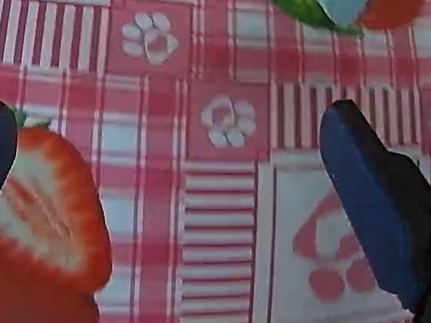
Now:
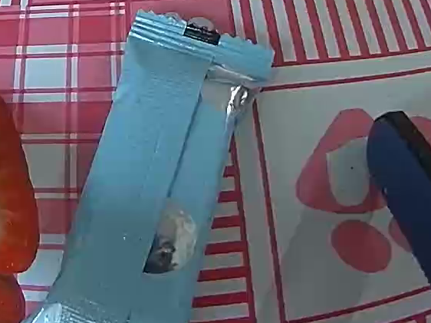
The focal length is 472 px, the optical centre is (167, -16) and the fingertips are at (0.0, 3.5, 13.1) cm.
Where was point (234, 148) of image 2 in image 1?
[256, 208]
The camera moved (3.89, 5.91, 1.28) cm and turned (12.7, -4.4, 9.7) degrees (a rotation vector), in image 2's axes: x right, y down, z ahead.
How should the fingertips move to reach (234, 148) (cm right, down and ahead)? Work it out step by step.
In image 1: (256, 208)
Lens distortion: too large to triangulate
Estimated depth ~ 10.9 cm
Right of the camera ~ 1.6 cm
Down from the camera ~ 4.0 cm
Offset = (right, down, depth) - fingertips = (1.6, 4.0, 10.9) - (0.0, 3.5, 13.1) = (1.6, 0.5, -2.2) cm
If I closed now, would that point be between the fingertips? yes
